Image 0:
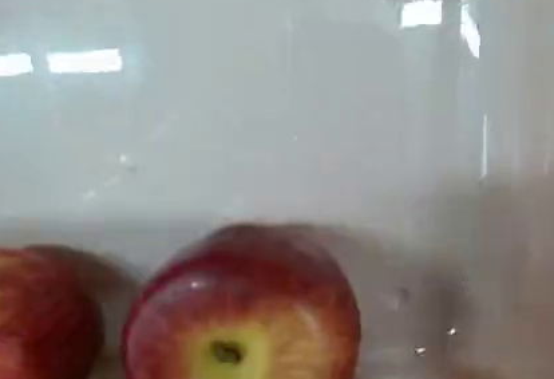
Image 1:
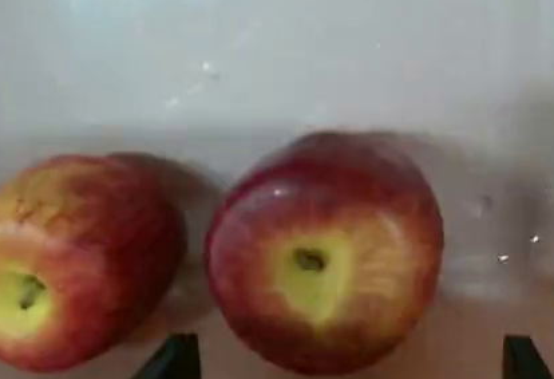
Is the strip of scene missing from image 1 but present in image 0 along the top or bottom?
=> Top
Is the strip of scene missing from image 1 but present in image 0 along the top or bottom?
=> Top
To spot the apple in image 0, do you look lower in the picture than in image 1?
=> Yes
